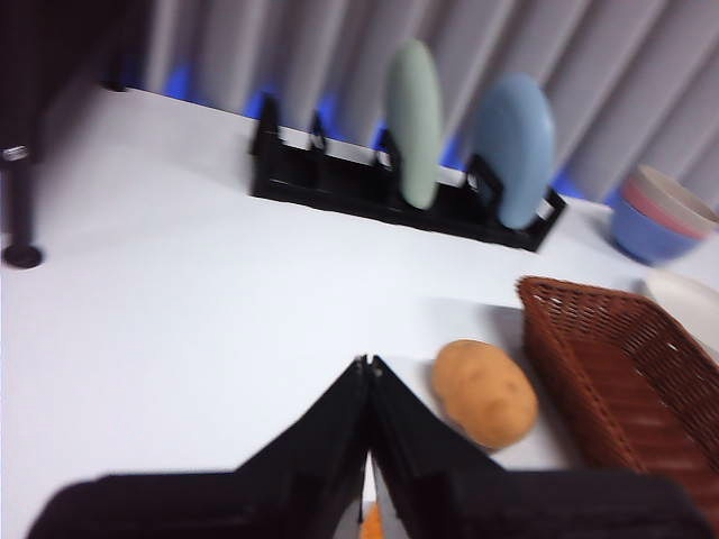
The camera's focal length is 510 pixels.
[request] Where along the depth axis is the basket at pixel x=618, y=383, counting from the camera (centimeters)?
[reply] 49.8 centimeters.
[request] How far off is the spot at pixel x=619, y=327 from whoever took this picture (centimeters)?
[reply] It's 55.1 centimeters away.
[request] Is it the spot at pixel x=694, y=136 or the potato at pixel x=485, y=391 that's farther from the camera?
[reply] The spot at pixel x=694, y=136 is the farther one.
[request] Is the spot at pixel x=33, y=501 more than 60 centimeters from where the picture was taken?
[reply] no
[request] Any idea how far the potato at pixel x=485, y=391 is from the basket at pixel x=618, y=383 (centimeters)?
[reply] The distance is about 20.7 centimeters.
[request] the depth at the spot at pixel x=94, y=166 (centimeters)?
[reply] 51.1 centimeters.
[request] Report the point-to-point distance between the spot at pixel x=619, y=327 and the spot at pixel x=216, y=168. In centimeters, please.
[reply] I get 48.2 centimeters.
